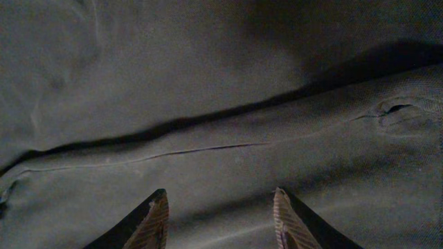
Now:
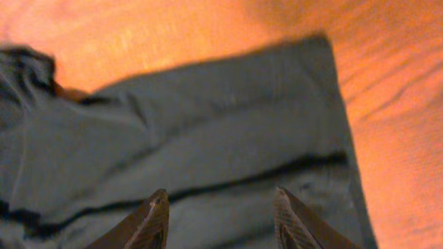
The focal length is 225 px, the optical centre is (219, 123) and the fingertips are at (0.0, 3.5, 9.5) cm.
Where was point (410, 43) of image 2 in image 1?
out of view
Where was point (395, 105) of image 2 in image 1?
out of view
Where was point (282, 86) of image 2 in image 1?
out of view
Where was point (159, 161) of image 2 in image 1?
[113, 75]
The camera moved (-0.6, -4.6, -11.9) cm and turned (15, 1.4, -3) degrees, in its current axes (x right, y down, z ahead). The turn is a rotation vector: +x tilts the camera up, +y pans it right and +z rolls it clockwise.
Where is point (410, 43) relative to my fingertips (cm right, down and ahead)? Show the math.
Same point in image 1: out of view, so can't triangulate
Estimated depth ≈ 22.1 cm
Right of the camera = (x - centre x) × depth / focal length = (410 - 219) × 22.1 / 225 = 18.8 cm
Down from the camera = (y - centre y) × depth / focal length = (43 - 123) × 22.1 / 225 = -7.9 cm
Offset = (right, down, depth) - fingertips = (18.8, -7.9, 22.1) - (0.0, 3.5, 9.5) = (18.8, -11.4, 12.6) cm
Is that point where the fingertips would close? no
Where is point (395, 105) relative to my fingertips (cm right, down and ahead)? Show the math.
Same point in image 1: out of view, so can't triangulate
Estimated depth ≈ 22.9 cm
Right of the camera ≈ 18.1 cm
Down from the camera ≈ -1.9 cm
Offset = (right, down, depth) - fingertips = (18.1, -1.9, 22.9) - (0.0, 3.5, 9.5) = (18.1, -5.4, 13.4) cm
Is that point where the fingertips would close? no
